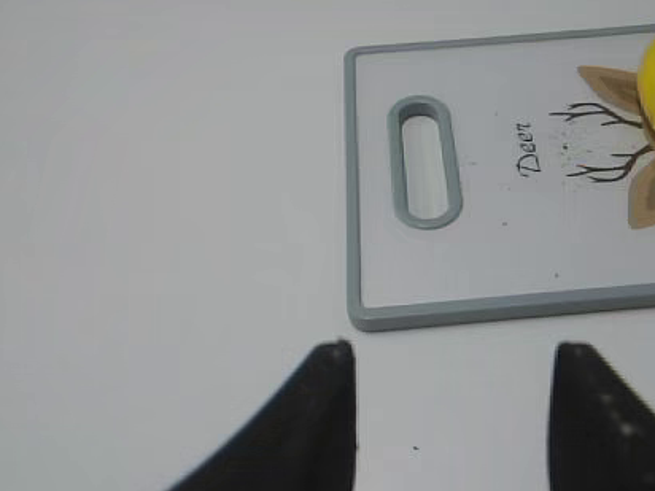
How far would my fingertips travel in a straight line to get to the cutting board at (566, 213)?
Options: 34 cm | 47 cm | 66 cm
34 cm
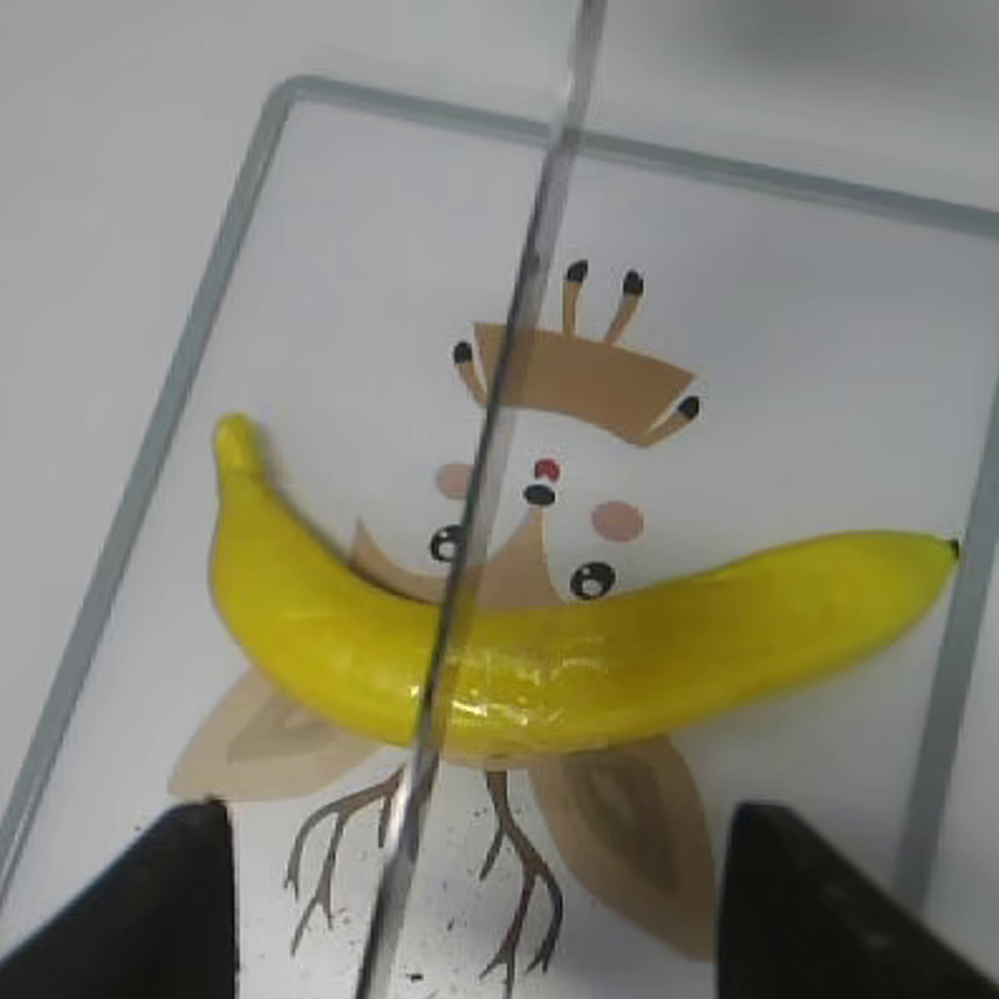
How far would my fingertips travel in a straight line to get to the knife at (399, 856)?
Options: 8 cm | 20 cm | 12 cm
20 cm
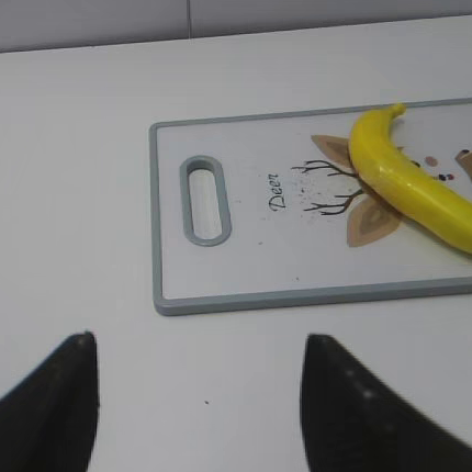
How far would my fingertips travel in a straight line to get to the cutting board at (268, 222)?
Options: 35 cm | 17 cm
35 cm
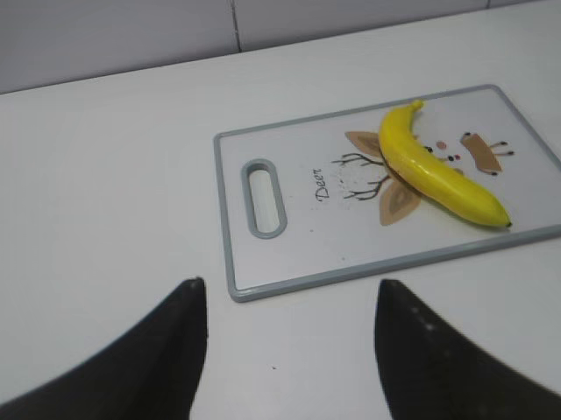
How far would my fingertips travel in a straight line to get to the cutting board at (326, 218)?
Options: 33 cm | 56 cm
33 cm
